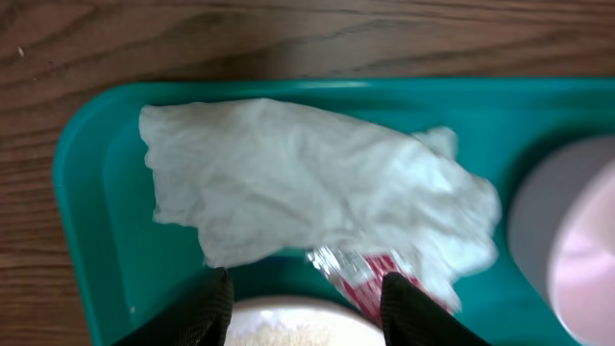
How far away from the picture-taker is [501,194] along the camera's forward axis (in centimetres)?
18.7

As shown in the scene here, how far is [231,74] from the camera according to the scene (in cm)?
15.5

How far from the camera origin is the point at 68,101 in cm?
15.0

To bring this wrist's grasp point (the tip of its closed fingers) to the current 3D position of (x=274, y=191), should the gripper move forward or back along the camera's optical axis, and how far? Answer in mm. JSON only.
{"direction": "forward", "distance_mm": 49}

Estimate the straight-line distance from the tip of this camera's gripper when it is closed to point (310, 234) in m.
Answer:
0.051

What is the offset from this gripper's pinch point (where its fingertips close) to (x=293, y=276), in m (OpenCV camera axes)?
(-0.008, 0.028, 0.094)

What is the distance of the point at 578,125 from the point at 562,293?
0.328ft

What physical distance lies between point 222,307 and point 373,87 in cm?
11.6

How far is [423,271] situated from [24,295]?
218 millimetres

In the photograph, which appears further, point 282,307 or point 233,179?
point 282,307

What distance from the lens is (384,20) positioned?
0.154 meters

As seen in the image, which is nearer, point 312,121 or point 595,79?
point 312,121

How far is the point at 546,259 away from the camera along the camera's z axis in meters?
0.152

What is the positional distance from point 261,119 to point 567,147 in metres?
0.173

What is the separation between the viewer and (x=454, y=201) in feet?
0.460

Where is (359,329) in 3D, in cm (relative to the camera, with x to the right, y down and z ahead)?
(3.2, 9.5, 19.1)

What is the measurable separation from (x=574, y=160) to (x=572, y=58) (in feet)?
0.194

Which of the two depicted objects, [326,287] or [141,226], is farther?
[326,287]

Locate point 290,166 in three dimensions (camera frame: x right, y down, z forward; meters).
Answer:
(-0.008, -0.003, 0.141)

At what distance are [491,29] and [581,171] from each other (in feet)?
0.273

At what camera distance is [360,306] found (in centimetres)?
18.8

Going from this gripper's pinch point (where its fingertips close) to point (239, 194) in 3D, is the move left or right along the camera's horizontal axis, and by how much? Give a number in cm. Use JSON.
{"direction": "left", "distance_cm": 3.1}

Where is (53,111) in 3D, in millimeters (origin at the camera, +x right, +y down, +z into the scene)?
(-125, -31, 151)

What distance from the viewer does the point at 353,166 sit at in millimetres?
138

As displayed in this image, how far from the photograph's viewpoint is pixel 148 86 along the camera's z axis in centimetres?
14.0
